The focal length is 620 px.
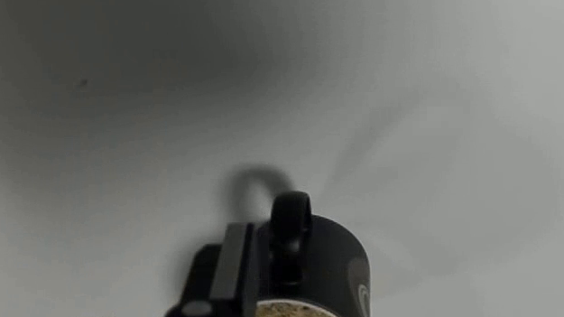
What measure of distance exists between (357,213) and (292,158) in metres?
0.055

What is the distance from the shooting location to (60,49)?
377 millimetres

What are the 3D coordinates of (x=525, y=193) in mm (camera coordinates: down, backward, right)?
(21, -367, 147)

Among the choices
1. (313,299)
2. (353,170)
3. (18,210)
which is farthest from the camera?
(18,210)

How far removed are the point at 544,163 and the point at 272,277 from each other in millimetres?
173

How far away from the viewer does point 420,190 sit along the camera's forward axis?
14.87 inches

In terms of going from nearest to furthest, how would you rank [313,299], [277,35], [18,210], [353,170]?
[313,299] → [277,35] → [353,170] → [18,210]

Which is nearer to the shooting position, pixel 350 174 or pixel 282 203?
pixel 282 203

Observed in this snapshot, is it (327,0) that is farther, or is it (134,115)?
(134,115)

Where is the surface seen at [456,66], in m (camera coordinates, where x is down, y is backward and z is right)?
(-0.051, -0.343, 0.098)

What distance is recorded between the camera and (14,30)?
1.236 ft

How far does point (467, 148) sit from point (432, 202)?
41mm

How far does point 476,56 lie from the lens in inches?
13.32

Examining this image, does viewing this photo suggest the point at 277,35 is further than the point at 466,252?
No

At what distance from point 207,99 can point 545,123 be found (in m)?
0.198

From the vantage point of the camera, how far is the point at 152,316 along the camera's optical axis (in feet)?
1.495

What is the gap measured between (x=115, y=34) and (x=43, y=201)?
5.32 inches

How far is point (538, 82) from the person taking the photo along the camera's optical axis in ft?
1.111

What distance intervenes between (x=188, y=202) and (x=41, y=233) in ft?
0.372

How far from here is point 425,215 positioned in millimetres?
385

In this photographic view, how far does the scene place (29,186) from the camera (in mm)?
424

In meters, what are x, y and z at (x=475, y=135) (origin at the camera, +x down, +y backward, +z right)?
(-0.013, -0.358, 0.113)

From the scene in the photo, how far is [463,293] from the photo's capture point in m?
0.404
